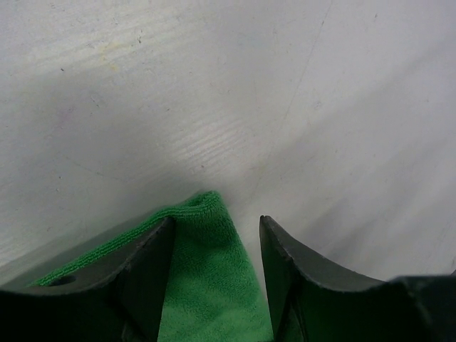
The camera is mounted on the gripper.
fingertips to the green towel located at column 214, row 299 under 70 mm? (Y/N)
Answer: Y
